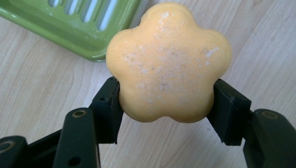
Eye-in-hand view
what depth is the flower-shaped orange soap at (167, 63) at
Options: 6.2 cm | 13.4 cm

6.2 cm

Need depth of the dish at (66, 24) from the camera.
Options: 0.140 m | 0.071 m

0.140 m

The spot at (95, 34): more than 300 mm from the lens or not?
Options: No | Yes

No

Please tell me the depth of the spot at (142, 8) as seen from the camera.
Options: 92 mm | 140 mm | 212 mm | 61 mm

140 mm

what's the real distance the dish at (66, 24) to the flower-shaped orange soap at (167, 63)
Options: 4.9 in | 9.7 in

4.9 in

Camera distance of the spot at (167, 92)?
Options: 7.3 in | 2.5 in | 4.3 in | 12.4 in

2.5 in

